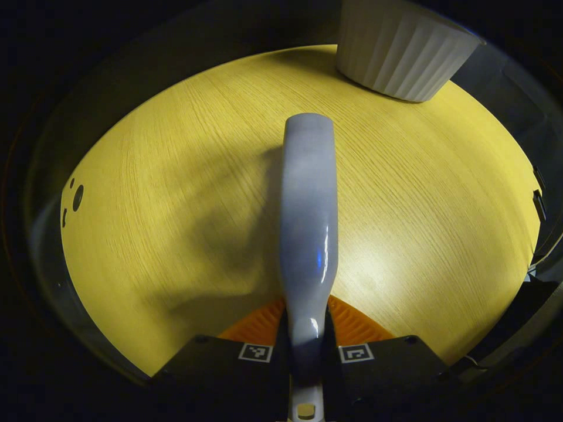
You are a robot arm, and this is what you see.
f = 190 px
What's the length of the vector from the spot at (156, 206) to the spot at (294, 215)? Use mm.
~156 mm

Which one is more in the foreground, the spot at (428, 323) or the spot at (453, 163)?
the spot at (428, 323)

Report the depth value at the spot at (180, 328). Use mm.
~131 mm

